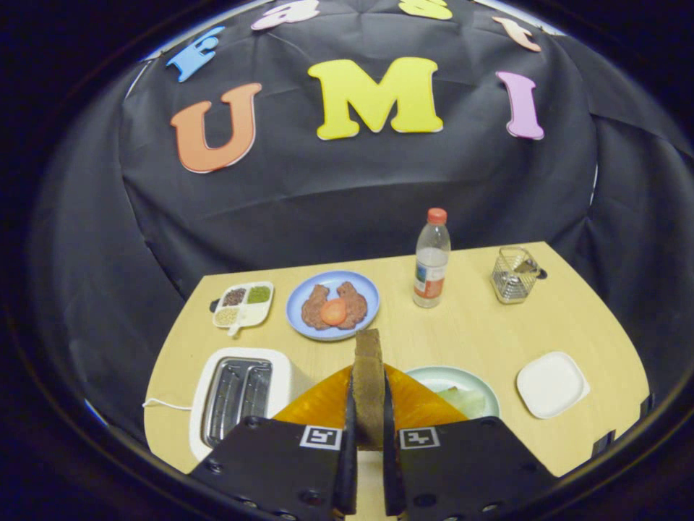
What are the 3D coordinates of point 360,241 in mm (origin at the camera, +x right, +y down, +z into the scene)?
(42, -71, 749)

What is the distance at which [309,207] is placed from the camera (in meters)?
0.685

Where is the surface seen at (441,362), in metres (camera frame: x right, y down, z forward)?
(0.161, 0.207, 0.346)

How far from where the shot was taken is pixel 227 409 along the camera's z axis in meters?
0.182

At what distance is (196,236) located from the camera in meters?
0.701

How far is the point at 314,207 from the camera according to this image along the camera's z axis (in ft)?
2.246

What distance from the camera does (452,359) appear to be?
1.136 ft

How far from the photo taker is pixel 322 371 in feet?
1.210

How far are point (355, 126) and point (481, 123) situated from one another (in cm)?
37.6

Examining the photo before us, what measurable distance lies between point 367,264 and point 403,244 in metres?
0.198

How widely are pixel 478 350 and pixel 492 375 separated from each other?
0.067 meters

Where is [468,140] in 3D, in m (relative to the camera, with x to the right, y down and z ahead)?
(0.342, -0.416, 0.528)

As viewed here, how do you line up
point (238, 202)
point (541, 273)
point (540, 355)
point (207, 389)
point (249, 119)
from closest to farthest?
point (207, 389), point (540, 355), point (541, 273), point (249, 119), point (238, 202)

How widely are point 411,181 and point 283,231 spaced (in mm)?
434

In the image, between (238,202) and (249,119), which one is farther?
(238,202)

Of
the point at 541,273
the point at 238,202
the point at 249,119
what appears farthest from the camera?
the point at 238,202

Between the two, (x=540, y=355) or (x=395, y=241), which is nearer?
(x=540, y=355)

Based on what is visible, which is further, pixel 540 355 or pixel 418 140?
pixel 418 140

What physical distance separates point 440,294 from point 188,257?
863 mm

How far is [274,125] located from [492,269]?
2.494 ft

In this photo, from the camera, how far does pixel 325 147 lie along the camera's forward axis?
1.914 ft

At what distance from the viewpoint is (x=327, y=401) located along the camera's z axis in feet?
0.300

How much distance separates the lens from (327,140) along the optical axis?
570 millimetres
